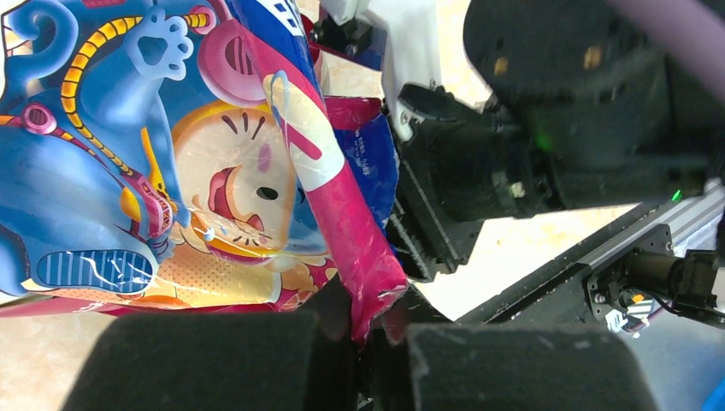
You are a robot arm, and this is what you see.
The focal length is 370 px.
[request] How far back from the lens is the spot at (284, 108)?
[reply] ~105 mm
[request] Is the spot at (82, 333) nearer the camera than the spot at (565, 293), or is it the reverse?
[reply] The spot at (82, 333)
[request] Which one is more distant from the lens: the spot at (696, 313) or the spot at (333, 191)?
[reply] The spot at (696, 313)
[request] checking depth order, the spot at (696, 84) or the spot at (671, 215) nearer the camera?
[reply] The spot at (696, 84)
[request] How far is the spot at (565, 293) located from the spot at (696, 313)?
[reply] ~144 mm
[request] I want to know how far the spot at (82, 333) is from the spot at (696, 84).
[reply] ~377 mm
